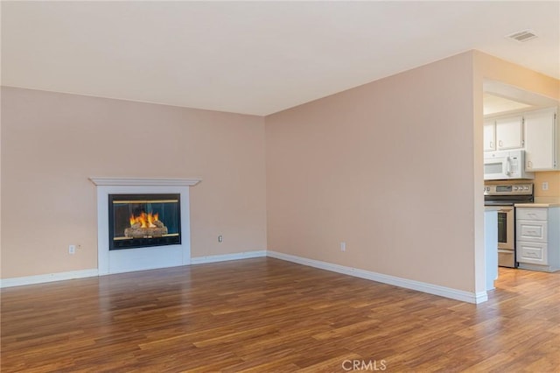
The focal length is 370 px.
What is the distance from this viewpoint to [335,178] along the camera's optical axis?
5.41 m

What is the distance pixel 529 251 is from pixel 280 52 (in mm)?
4439

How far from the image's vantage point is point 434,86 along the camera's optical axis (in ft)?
13.4

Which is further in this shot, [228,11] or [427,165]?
[427,165]

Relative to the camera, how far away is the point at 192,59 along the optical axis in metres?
3.92

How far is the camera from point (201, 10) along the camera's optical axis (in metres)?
2.85

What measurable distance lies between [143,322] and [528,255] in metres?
5.12

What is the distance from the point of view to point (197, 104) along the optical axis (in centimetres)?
592

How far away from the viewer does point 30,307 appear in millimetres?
3807

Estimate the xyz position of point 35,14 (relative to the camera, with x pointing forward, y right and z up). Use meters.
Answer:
(2.88, -1.89, 1.33)

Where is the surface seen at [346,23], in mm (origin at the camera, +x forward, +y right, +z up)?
(3105, 550, 1358)

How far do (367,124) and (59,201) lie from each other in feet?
14.0

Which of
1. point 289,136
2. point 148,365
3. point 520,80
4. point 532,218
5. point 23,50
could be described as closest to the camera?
point 148,365

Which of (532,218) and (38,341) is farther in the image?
(532,218)

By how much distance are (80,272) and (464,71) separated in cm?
538

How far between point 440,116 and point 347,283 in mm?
2238

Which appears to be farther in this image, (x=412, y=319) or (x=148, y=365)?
(x=412, y=319)

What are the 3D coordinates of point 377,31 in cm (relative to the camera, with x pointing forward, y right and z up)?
(327, 85, 136)

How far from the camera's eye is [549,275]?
494cm

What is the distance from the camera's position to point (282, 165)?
6531 mm

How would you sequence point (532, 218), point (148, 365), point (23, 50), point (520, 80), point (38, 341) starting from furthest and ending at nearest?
point (532, 218)
point (520, 80)
point (23, 50)
point (38, 341)
point (148, 365)

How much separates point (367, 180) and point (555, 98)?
2684 mm

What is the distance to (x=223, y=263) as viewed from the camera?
6164mm
